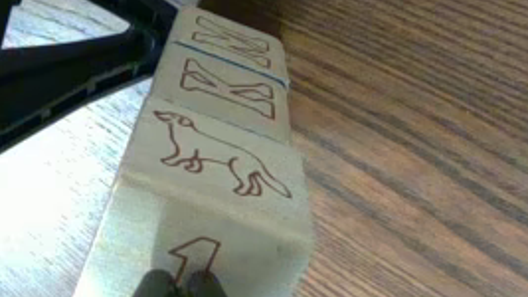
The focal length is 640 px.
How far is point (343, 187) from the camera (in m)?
0.17
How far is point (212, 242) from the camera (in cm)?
9.3
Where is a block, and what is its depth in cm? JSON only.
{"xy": [210, 198], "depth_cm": 9.2}
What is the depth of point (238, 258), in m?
0.09
